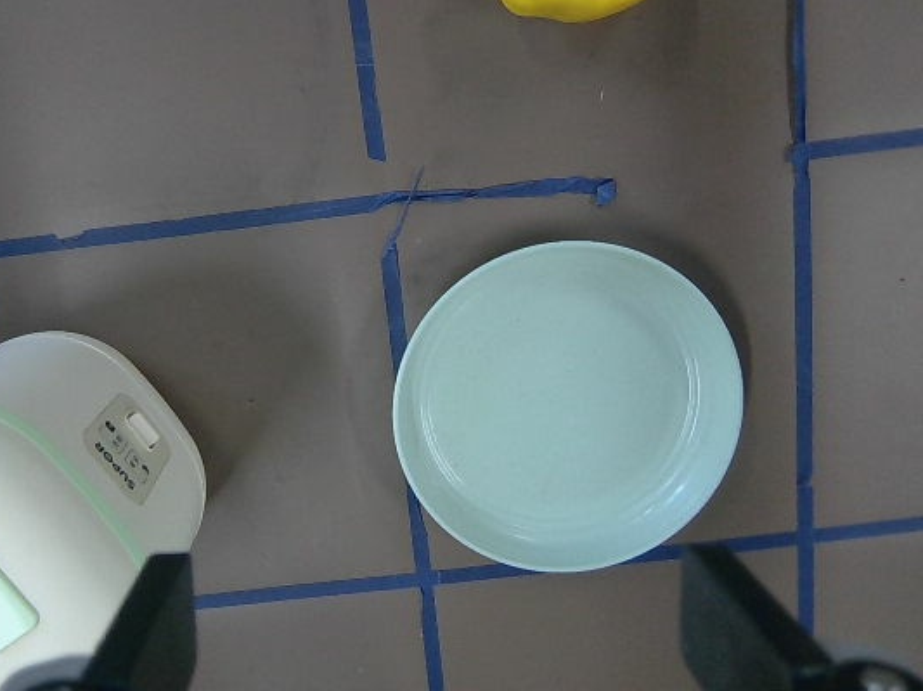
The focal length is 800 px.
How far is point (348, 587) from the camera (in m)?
0.50
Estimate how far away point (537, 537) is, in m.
0.48
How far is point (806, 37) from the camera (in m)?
0.43
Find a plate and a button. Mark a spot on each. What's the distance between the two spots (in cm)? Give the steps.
Plate: pixel (567, 406), depth: about 46.6 cm
Button: pixel (135, 418), depth: about 40.5 cm
Offset in the image plane: about 23.2 cm
Depth offset = 46.6 - 40.5 = 6.1 cm
Total distance = sqrt(offset in the image plane^2 + depth offset^2) = sqrt(23.2^2 + 6.1^2) = 24.0 cm
